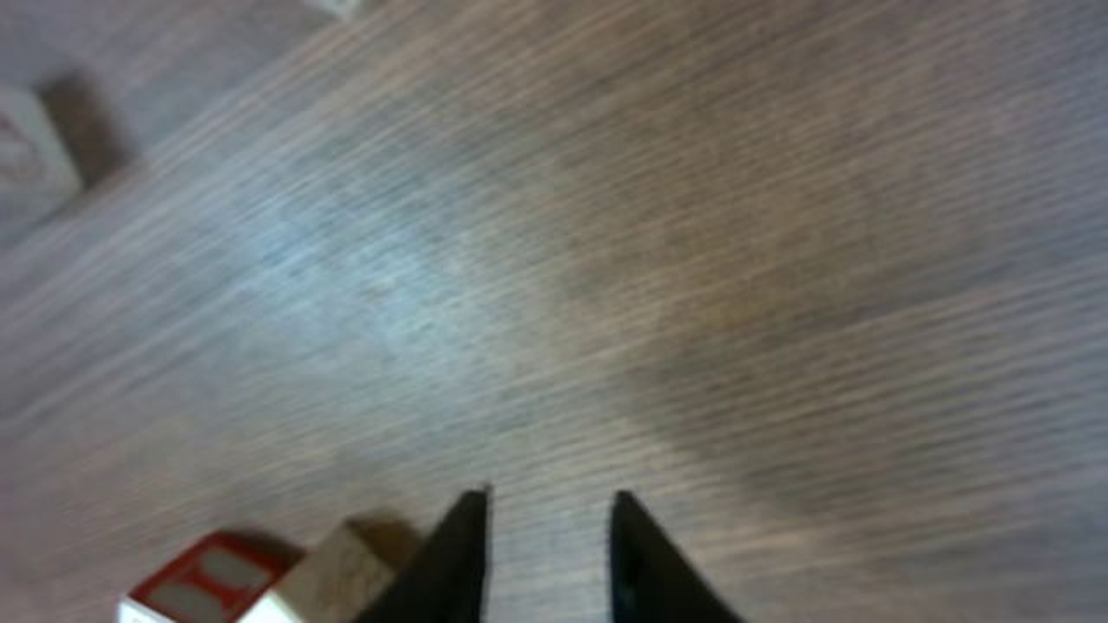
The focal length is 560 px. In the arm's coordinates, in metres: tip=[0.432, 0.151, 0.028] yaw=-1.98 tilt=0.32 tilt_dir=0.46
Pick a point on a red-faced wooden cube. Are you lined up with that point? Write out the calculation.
Red-faced wooden cube: pixel (210, 585)
Going straight down, the gripper lands at: (589, 424)
Gap right in the image ≈ -0.105 m
Gap up in the image ≈ -0.057 m
Image right, in the arm's axes = (cos(yaw), sin(yaw)) = (cos(-1.98), sin(-1.98)) = (-0.398, -0.917)
Image up, in the arm's axes = (-sin(yaw), cos(yaw)) = (0.917, -0.398)
Move = gap right × image right + gap up × image up = -0.105 × (-0.398, -0.917) + (-0.057) × (0.917, -0.398) = (-0.010, 0.119) m
Target = tip + move = (0.432, 0.151) + (-0.010, 0.119) = (0.422, 0.270) m
Distance to move = √((-0.010)² + 0.119²) = 0.119 m
Lined up (within 0.02 m)? 0.119 ≥ 0.02, so no
